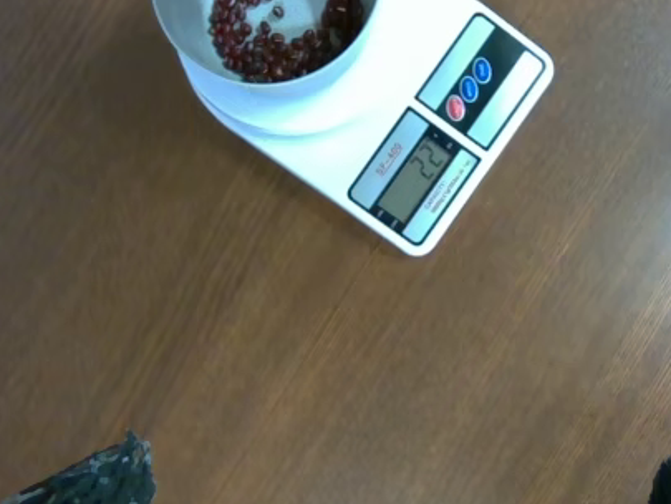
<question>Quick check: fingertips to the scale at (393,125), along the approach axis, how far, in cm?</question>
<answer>about 27.1 centimeters</answer>
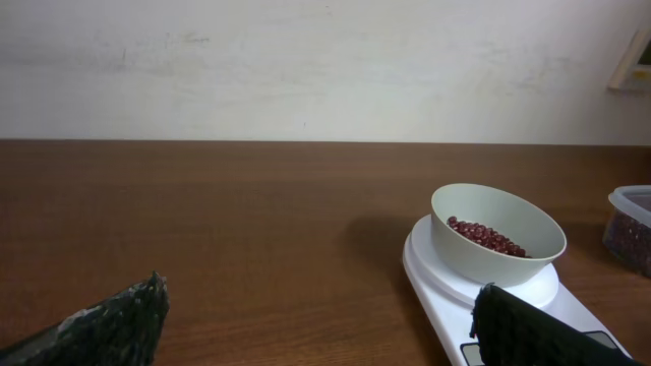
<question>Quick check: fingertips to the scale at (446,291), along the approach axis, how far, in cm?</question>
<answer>about 15.4 centimeters</answer>
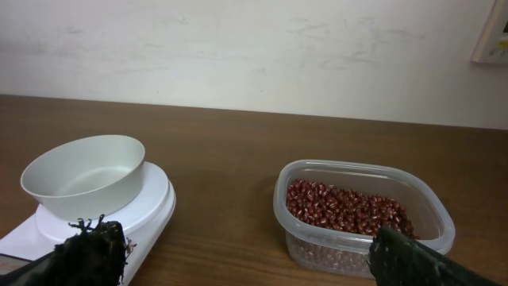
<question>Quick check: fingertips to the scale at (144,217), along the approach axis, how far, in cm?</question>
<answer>about 14.7 centimeters</answer>
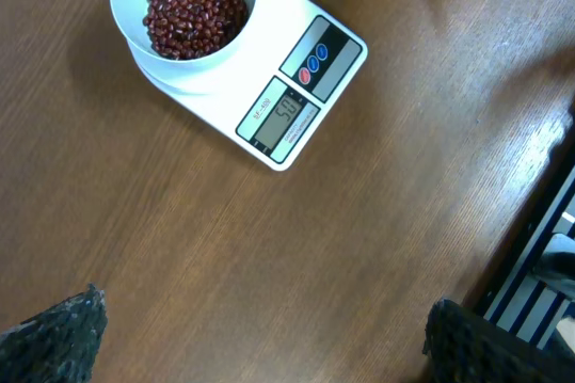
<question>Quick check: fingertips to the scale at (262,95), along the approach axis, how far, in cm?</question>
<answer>about 26.8 centimeters</answer>
